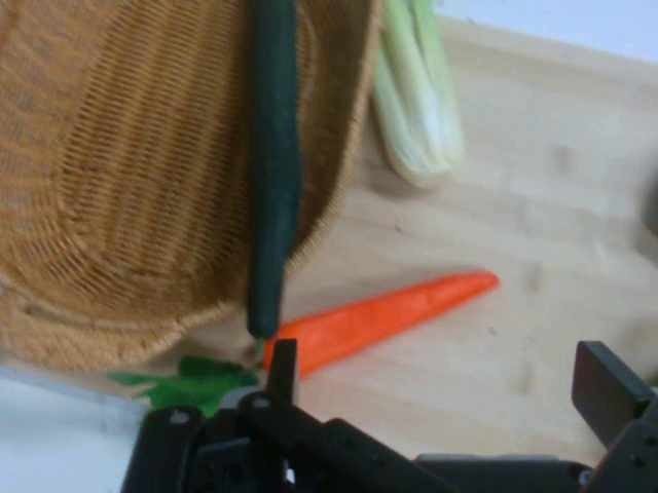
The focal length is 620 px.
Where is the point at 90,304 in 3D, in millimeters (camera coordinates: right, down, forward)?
(-158, 39, 415)

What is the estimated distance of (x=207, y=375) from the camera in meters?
0.42

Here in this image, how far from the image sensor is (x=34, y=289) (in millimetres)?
404

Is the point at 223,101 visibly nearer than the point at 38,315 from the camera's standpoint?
No

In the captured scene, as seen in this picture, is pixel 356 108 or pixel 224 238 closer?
pixel 356 108

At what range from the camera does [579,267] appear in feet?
1.49

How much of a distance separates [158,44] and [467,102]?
24.7 centimetres

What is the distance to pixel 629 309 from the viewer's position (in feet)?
1.47

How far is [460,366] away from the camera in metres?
0.43

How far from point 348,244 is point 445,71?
0.492ft

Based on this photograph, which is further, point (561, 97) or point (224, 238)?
point (561, 97)

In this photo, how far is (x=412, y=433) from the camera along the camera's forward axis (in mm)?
418

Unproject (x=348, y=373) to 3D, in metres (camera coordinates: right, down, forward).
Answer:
(0.013, 0.088, 0.429)

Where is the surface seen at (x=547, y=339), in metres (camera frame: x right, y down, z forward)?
(0.153, 0.066, 0.439)

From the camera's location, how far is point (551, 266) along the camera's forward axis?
455 millimetres

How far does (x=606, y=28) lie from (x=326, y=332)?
0.35 metres

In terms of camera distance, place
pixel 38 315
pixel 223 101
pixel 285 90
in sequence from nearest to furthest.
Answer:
pixel 38 315 < pixel 285 90 < pixel 223 101

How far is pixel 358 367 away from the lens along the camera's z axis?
1.412ft

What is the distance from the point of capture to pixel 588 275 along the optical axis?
0.45m

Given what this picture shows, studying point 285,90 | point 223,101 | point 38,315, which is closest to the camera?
point 38,315

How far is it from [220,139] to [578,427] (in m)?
0.33

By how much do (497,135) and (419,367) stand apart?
19.1cm

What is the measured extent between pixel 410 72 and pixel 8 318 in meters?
0.31
